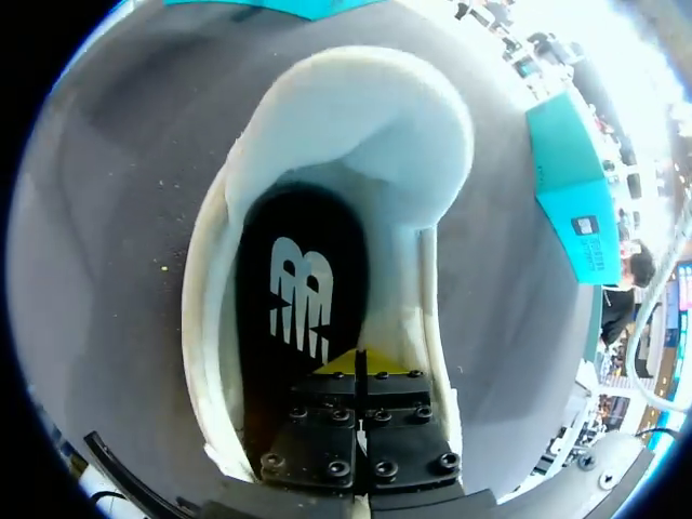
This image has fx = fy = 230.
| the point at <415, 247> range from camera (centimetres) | 9.7 |
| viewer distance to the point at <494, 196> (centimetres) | 22.7 |
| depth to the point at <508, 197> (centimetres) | 24.1 |
